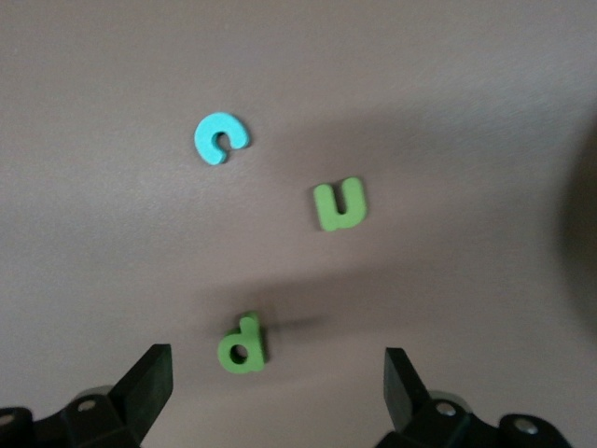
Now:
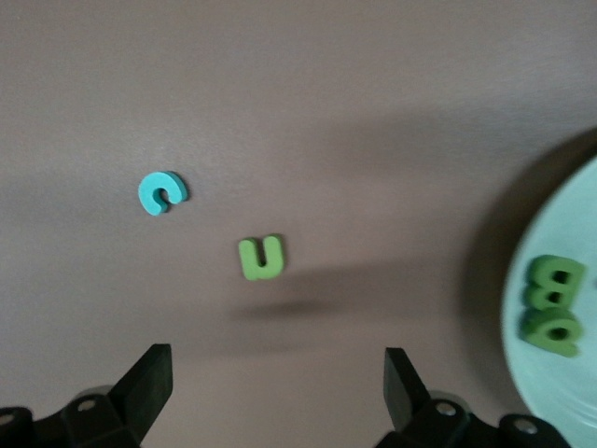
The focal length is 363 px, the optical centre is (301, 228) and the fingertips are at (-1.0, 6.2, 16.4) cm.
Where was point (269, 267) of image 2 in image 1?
[350, 214]
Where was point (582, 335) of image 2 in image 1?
out of view
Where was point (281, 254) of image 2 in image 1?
[363, 199]
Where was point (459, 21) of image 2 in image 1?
out of view
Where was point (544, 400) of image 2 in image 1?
out of view
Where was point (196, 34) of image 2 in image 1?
out of view
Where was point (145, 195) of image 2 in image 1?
[203, 140]
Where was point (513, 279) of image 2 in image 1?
out of view
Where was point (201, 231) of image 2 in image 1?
[268, 181]
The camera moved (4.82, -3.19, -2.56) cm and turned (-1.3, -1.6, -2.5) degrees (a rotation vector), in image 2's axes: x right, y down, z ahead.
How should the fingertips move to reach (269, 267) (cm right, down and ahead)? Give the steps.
Match in image 1: (350, 214)
Lens distortion: small
Corrected for the turn = (350, 214) rotated by (1.3, 1.6, 2.5) degrees = (361, 208)
Parallax in x = 361 - 269 = 92 px
Pixels from centre = 361 - 301 = 60 px
Depth = (focal length * move right - pixels from centre * move ahead) / parallax = (363 * 4.82 - 60 * (-2.56)) / 92 = (1749.66 - (-153.6)) / 92 = 1903.26 / 92 = 20.7 cm
Right of the camera = (x - centre x) * depth / focal length = (269 - 301) * 20.7 / 363 = -1.8 cm
Down from the camera = (y - centre y) * depth / focal length = (267 - 228) * 20.7 / 363 = 2.2 cm
Offset = (right, down, depth) - fingertips = (-1.8, 2.2, 20.7) - (-1.0, 6.2, 16.4) = (-0.8, -4.0, 4.3) cm
Between the fingers? no
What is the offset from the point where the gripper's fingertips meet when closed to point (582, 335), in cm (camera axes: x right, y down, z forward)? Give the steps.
Match in image 1: out of view, so can't triangulate
Estimated depth ~ 19.8 cm
Right of the camera ~ 15.5 cm
Down from the camera ~ 5.9 cm
Offset = (right, down, depth) - fingertips = (15.5, 5.9, 19.8) - (-1.0, 6.2, 16.4) = (16.5, -0.3, 3.4) cm
Between the fingers? no
